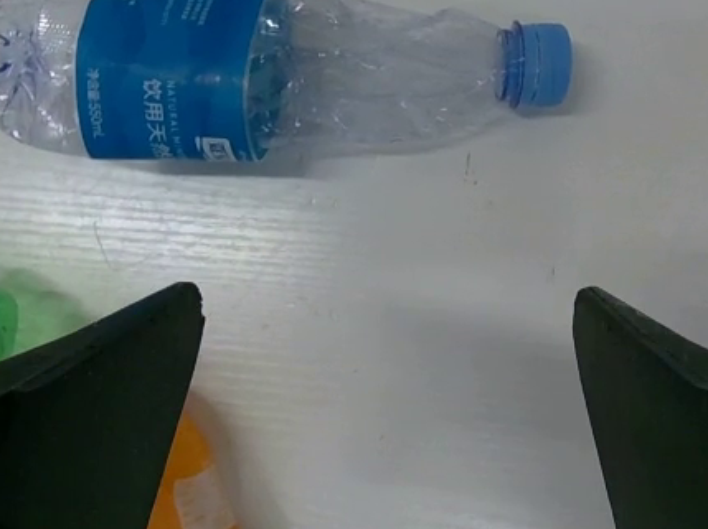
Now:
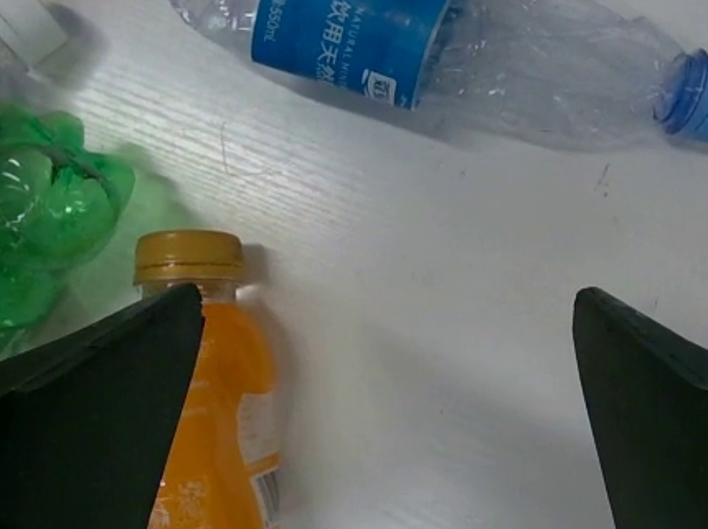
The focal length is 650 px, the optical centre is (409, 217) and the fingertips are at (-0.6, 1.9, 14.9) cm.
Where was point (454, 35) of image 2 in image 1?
[278, 77]
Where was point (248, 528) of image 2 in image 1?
out of view
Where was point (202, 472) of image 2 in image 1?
out of view
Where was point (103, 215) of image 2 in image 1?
out of view
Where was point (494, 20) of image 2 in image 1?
[303, 55]
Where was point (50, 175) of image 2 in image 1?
out of view
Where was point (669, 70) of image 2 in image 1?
[494, 49]
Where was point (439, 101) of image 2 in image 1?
[284, 143]
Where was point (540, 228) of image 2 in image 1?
[423, 233]
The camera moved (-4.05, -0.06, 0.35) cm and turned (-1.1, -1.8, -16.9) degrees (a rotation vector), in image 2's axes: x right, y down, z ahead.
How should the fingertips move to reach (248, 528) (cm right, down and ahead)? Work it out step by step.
Same point in image 1: out of view, so can't triangulate
Depth ≈ 21.8 cm
Right of the camera = (x - centre x) × depth / focal length = (248 - 409) × 21.8 / 650 = -5.4 cm
Down from the camera = (y - centre y) × depth / focal length = (528 - 217) × 21.8 / 650 = 10.4 cm
Offset = (right, down, depth) - fingertips = (-5.4, 10.4, 21.8) - (-0.6, 1.9, 14.9) = (-4.8, 8.5, 6.9) cm
Is that point where the fingertips would close? no
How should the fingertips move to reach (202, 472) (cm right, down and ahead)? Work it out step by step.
Same point in image 1: out of view, so can't triangulate
Depth ≈ 21.0 cm
Right of the camera = (x - centre x) × depth / focal length = (202 - 409) × 21.0 / 650 = -6.7 cm
Down from the camera = (y - centre y) × depth / focal length = (472 - 217) × 21.0 / 650 = 8.2 cm
Offset = (right, down, depth) - fingertips = (-6.7, 8.2, 21.0) - (-0.6, 1.9, 14.9) = (-6.1, 6.3, 6.1) cm
Is that point where the fingertips would close? no
